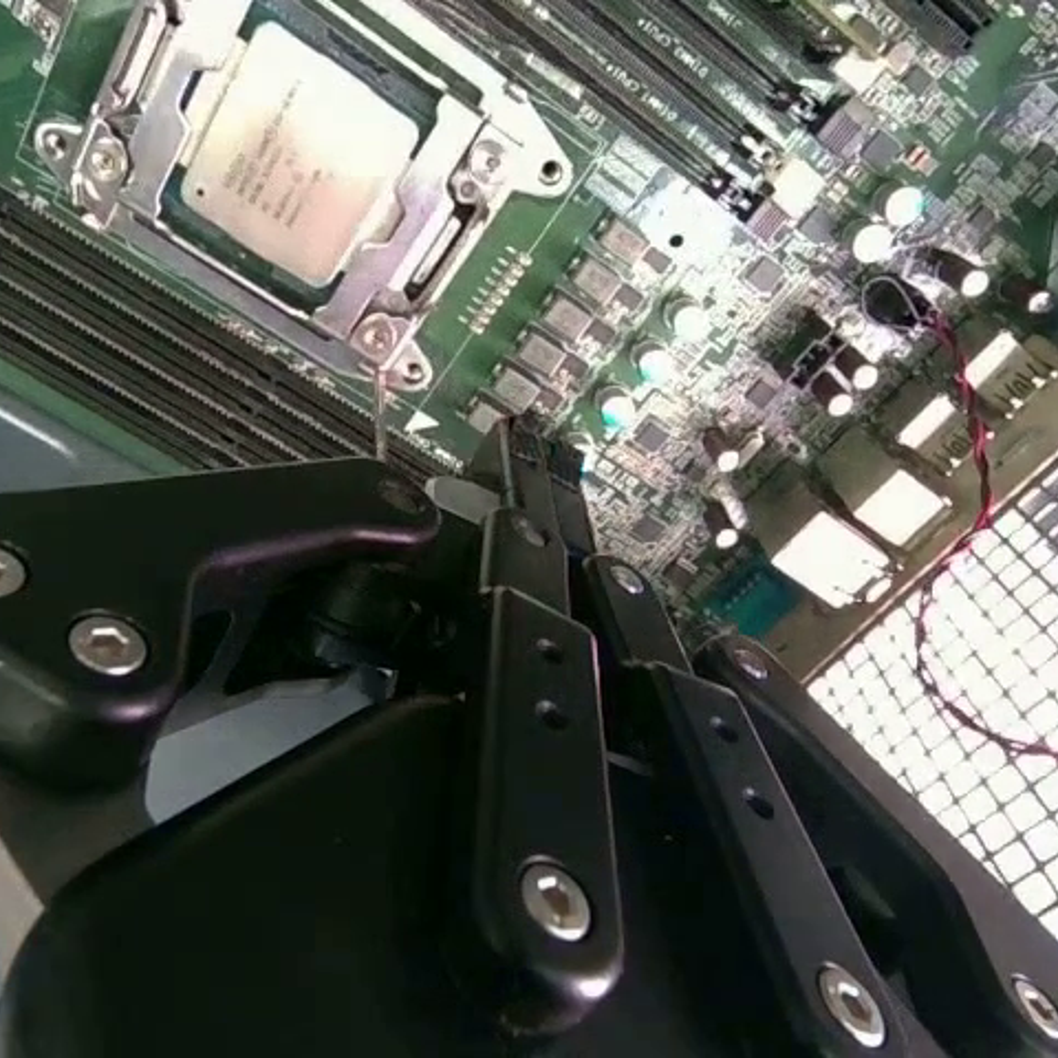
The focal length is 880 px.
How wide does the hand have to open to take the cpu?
About 4.0cm across.

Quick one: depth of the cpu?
Its depth is about 18.3cm.

